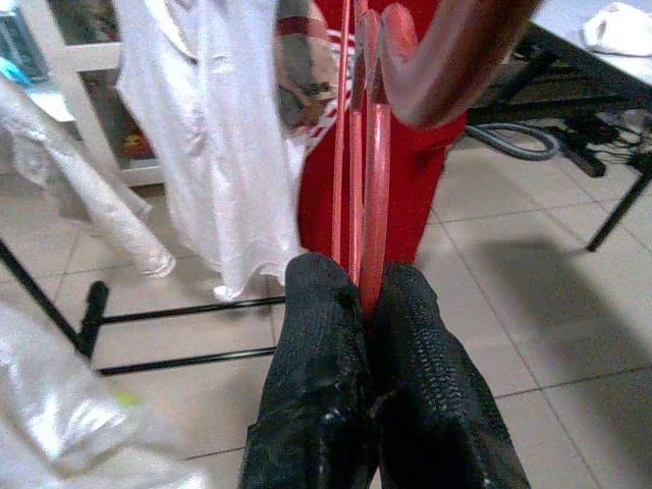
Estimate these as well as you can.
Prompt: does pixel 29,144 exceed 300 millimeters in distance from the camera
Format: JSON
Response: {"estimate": true}

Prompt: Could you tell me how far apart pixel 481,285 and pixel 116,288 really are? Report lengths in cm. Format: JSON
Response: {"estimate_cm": 94.4}

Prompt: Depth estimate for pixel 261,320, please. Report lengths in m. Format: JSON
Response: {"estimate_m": 0.980}

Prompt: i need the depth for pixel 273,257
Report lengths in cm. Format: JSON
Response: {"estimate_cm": 71.9}

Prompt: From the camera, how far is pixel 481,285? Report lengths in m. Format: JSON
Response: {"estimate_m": 1.067}

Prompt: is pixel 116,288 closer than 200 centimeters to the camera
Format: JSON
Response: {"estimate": true}

